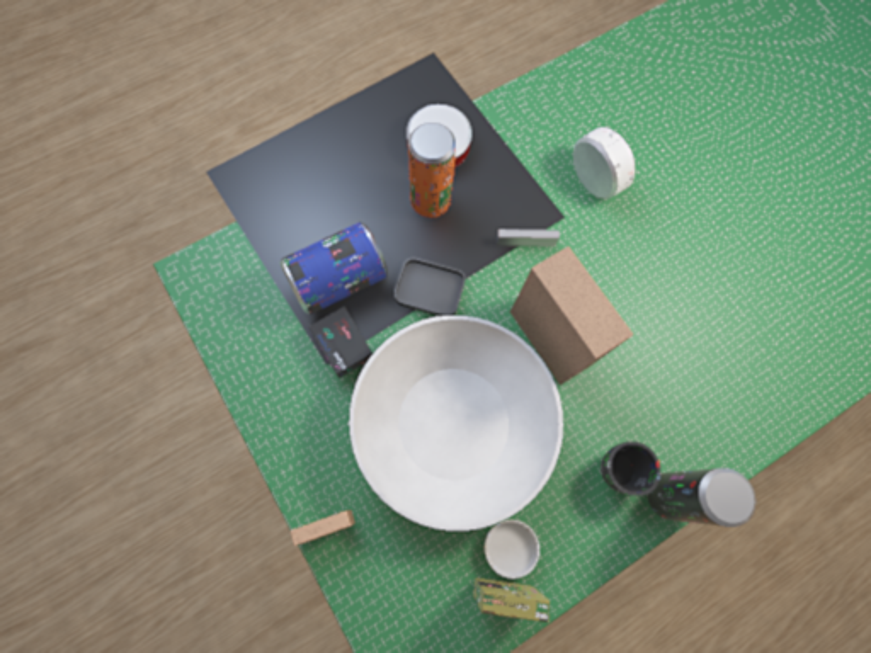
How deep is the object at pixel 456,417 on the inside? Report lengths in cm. 5.5 centimetres
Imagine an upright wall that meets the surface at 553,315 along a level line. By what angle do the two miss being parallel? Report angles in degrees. 1°
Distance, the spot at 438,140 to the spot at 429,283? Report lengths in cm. 17.7 centimetres
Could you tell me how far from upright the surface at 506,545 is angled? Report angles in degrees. 90°
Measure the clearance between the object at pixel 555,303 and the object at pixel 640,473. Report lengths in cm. 8.8 centimetres
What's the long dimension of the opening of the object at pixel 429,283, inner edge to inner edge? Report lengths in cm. 7.7 centimetres
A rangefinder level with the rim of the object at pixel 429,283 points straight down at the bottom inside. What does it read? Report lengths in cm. 1.1 centimetres
